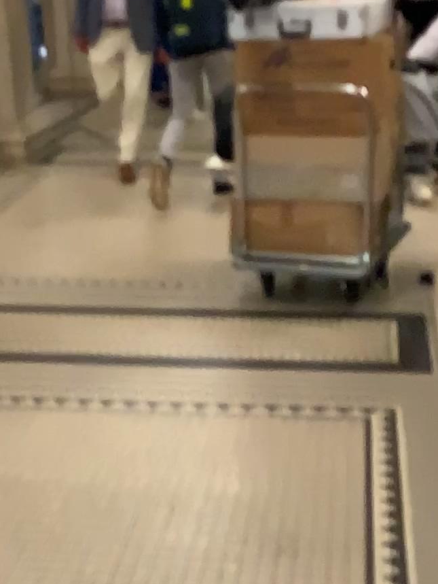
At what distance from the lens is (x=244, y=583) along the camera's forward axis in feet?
8.42

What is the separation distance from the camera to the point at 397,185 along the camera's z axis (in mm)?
4725

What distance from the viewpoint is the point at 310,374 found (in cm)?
395

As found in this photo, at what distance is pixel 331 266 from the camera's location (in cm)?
455

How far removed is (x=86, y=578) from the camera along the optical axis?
2.59 m

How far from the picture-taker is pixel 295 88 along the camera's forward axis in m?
4.37

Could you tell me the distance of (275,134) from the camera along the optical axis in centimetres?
446

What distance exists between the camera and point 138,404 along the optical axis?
3.67 m
